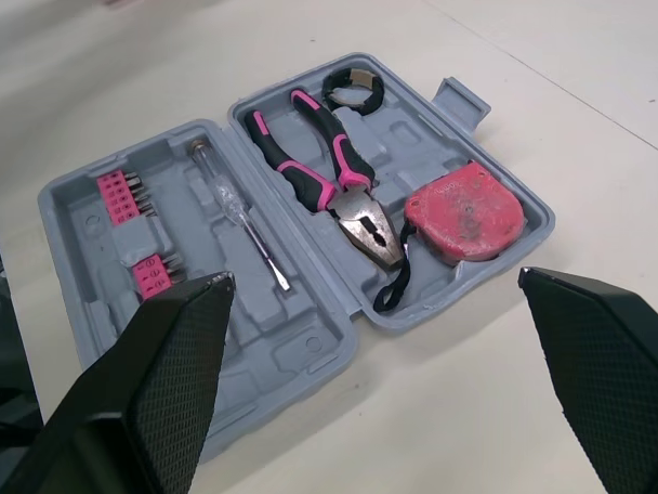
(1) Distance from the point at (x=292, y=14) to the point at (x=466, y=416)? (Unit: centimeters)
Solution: The estimated distance from the point at (x=292, y=14) to the point at (x=466, y=416) is 37.5 cm.
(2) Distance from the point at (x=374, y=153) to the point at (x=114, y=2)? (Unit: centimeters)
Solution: The estimated distance from the point at (x=374, y=153) to the point at (x=114, y=2) is 35.3 cm.
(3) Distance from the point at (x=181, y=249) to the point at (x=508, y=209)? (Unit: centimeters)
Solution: The estimated distance from the point at (x=181, y=249) to the point at (x=508, y=209) is 18.5 cm.
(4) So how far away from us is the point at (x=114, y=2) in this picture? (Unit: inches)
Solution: From where the picture was taken, the point at (x=114, y=2) is about 17.0 in away.
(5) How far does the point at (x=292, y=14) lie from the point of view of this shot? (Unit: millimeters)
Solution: In this image, the depth of the point at (x=292, y=14) is roughly 400 mm.
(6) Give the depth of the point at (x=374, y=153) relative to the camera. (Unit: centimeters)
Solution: The distance from the camera to the point at (x=374, y=153) is 27.2 cm.
